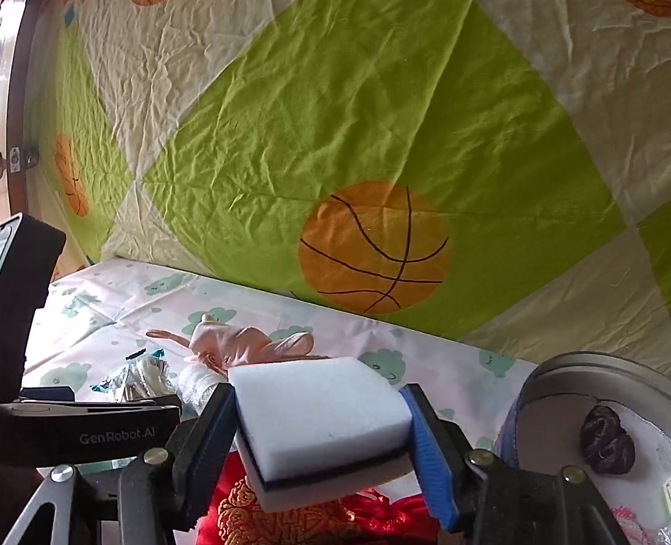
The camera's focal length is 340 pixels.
**What's the depth of the red pouch seen at x=307, y=534 in this frame?**
115 mm

**Depth reading at point x=363, y=307?**
367 mm

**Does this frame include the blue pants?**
Nope

**Could you work out the distance between point x=581, y=329 and point x=453, y=35?**
315 mm

**For this image, determine the depth of the white sponge.**
98 mm

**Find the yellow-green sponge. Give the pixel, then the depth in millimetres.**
Can't see any yellow-green sponge

